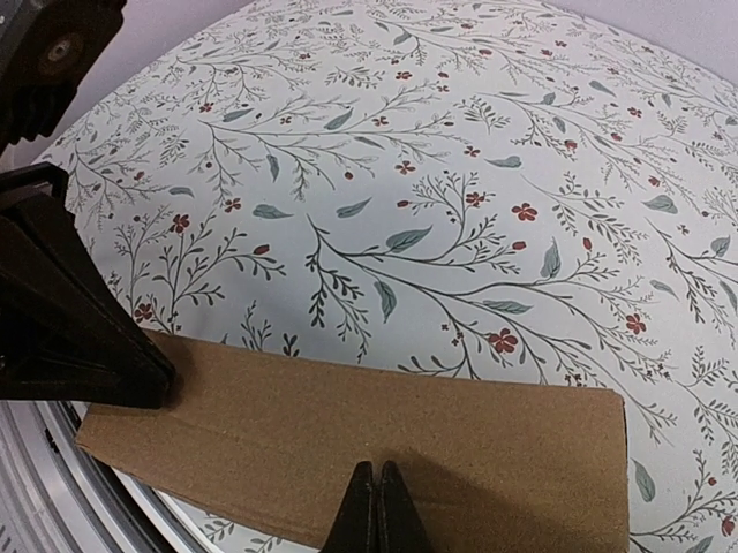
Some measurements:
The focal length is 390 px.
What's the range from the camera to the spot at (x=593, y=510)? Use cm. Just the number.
7.9
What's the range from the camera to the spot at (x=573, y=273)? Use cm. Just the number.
22.4
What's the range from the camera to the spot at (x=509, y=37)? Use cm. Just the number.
38.9
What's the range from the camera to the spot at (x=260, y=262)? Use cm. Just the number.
25.3
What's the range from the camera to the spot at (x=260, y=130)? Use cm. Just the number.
33.1
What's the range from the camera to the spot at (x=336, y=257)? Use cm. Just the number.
24.8
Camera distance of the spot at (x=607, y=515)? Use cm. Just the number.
7.8
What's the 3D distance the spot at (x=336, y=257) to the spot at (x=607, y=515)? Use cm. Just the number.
20.4
